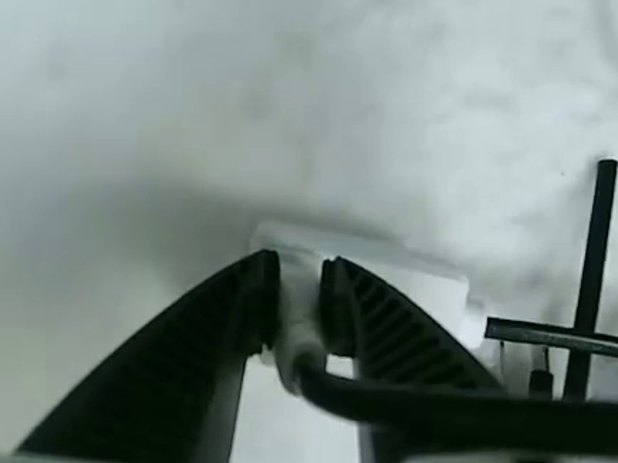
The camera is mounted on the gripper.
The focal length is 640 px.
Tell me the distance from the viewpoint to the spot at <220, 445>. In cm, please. It's roughly 10.2cm from the lens.
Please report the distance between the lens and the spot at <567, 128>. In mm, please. Looks like 175mm.
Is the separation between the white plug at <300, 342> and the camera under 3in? no
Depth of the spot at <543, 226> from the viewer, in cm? Somewhere near 17.2cm.
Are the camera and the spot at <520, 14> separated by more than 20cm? no
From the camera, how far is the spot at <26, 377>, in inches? Its depth is about 5.7in.
